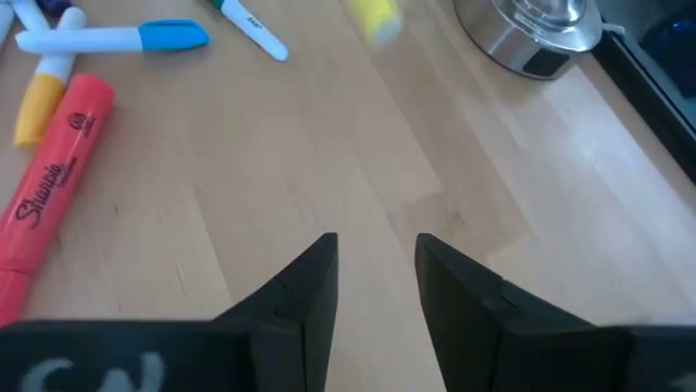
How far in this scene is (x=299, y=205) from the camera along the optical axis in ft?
0.625

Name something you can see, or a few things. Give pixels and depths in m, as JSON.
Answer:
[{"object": "red Sharpie", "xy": [49, 201], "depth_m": 0.144}]

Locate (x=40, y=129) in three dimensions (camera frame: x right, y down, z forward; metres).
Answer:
(-0.141, -0.031, 0.163)

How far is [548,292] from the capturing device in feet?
0.709

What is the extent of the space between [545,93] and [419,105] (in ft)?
0.418

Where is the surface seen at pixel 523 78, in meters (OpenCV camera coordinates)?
(0.147, -0.097, 0.293)

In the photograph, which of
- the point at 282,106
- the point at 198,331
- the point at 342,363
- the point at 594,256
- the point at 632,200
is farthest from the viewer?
the point at 632,200

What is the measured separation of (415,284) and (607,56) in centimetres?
31.6

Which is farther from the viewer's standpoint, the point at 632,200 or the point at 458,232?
the point at 632,200

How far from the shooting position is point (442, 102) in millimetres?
254

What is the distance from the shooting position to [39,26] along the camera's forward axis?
181 millimetres

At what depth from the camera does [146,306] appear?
0.152m

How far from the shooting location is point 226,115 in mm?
199

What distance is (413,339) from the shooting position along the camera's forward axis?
0.591 ft

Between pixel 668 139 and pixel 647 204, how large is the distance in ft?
0.273

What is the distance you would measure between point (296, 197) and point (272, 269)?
4.0cm

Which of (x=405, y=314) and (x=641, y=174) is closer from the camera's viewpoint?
(x=405, y=314)

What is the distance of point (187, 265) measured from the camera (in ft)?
0.534
